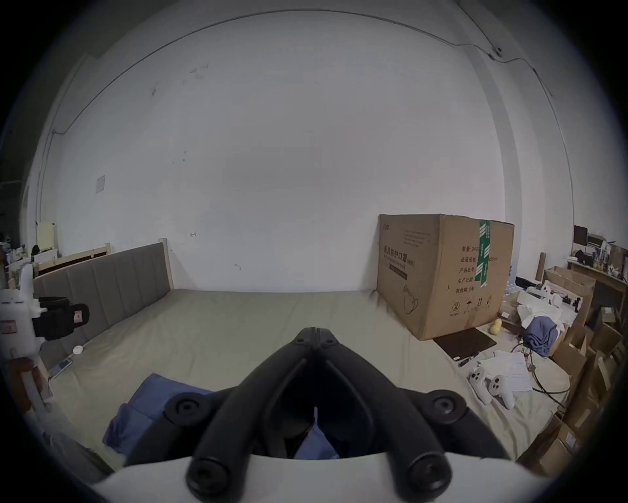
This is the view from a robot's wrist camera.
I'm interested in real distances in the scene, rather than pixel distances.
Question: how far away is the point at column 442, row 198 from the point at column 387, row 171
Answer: 47.1 cm

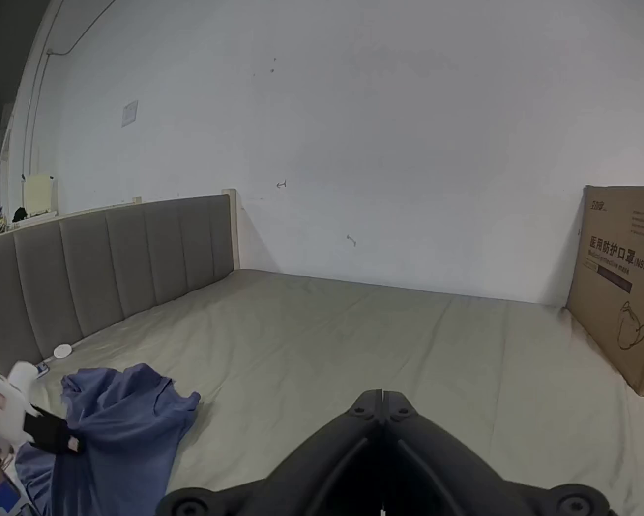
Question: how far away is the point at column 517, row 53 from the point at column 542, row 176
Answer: 50.8 cm

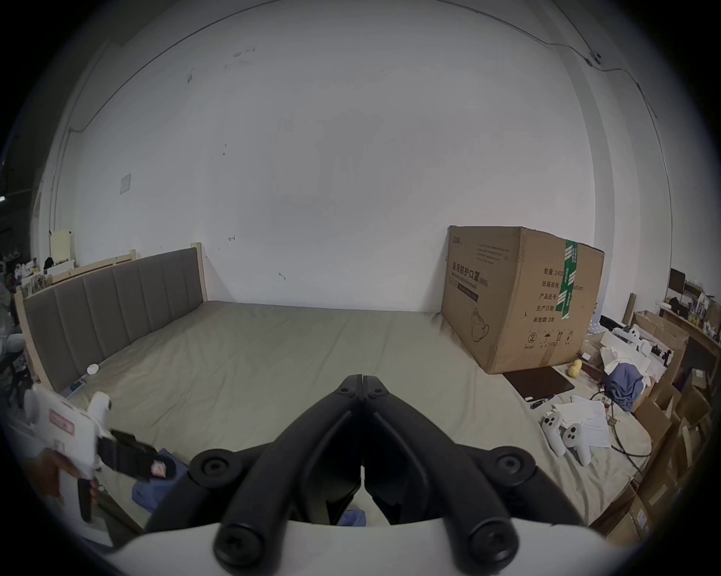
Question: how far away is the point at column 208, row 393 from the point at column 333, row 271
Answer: 85.7 cm

